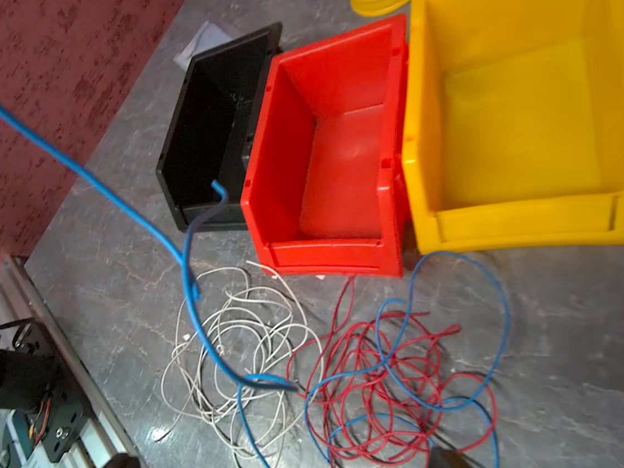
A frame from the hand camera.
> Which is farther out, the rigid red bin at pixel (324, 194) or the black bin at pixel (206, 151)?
black bin
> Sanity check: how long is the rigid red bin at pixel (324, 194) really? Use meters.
0.182
